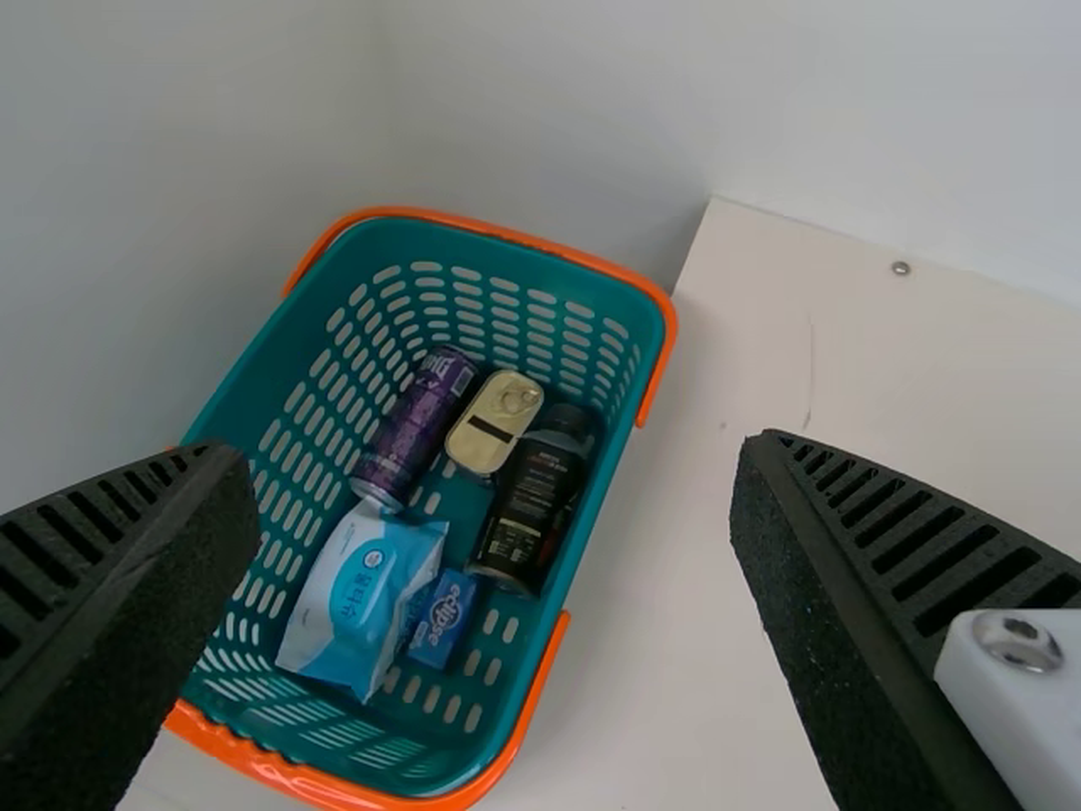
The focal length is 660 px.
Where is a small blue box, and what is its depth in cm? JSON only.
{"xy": [445, 617], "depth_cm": 52.8}
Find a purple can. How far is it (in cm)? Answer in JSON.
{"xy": [407, 440], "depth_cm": 57.1}
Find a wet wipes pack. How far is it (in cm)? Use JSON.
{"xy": [347, 629], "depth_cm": 50.4}
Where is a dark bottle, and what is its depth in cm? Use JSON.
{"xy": [543, 477], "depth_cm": 53.9}
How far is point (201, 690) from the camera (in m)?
0.381
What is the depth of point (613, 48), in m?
0.513
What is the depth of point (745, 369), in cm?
50.7
